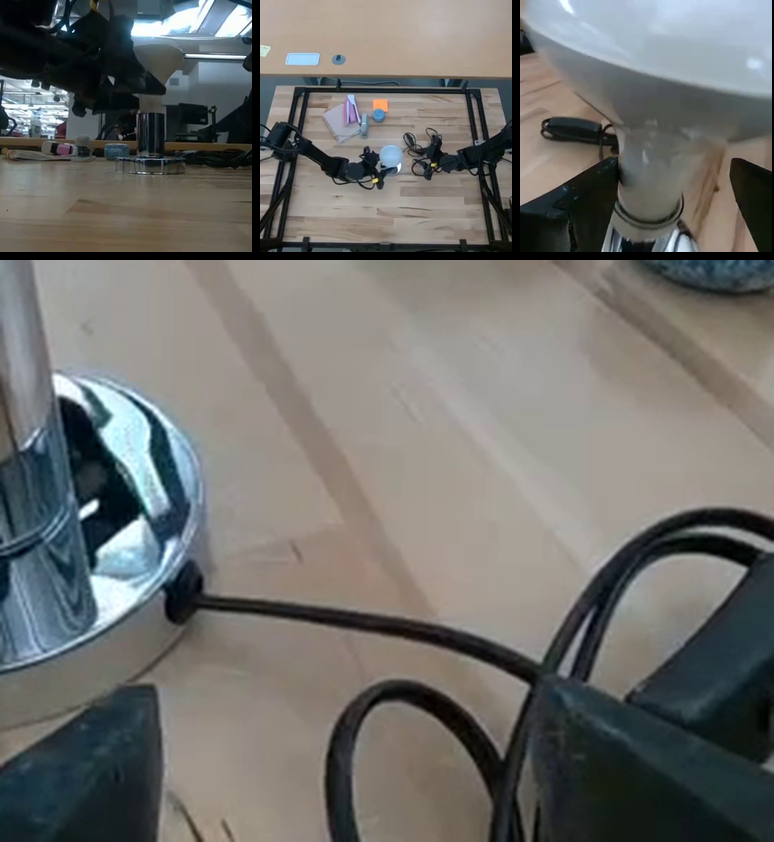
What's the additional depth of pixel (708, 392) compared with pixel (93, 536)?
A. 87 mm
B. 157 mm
A
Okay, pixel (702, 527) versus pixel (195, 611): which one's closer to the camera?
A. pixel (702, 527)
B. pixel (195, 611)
B
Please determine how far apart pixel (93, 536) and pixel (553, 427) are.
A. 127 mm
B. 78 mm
A
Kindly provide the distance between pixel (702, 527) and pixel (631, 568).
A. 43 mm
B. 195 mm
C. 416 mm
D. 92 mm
A
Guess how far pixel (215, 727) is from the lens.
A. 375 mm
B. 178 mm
B
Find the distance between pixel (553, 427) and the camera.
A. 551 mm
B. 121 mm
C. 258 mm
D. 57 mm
C
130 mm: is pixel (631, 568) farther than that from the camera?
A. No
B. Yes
B
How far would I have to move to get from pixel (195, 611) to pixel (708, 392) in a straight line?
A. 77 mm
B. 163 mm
B
